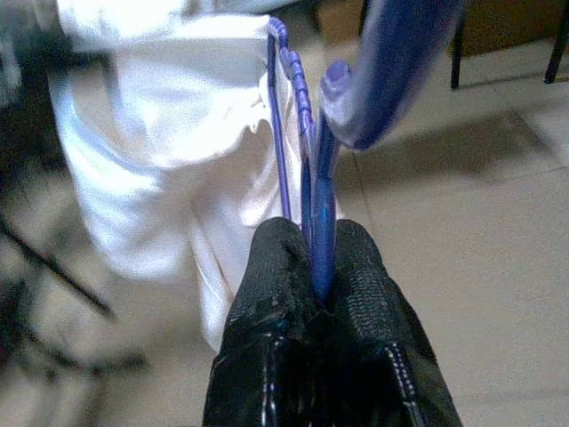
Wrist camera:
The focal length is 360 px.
Operator: Please tell me whether the surface at column 253, row 47 or the surface at column 28, row 247 is farther from the camera.
Robot: surface at column 28, row 247
Operator: what depth is the surface at column 374, row 247 at
Measure in mm. Leave out the unit.
Robot: 76
Operator: Distance of the surface at column 410, row 331 from the lens in mm? Leave out the unit.
Robot: 58
Operator: camera to the surface at column 147, row 399 distance pls
Measure in mm. Leave out the unit.
Robot: 846
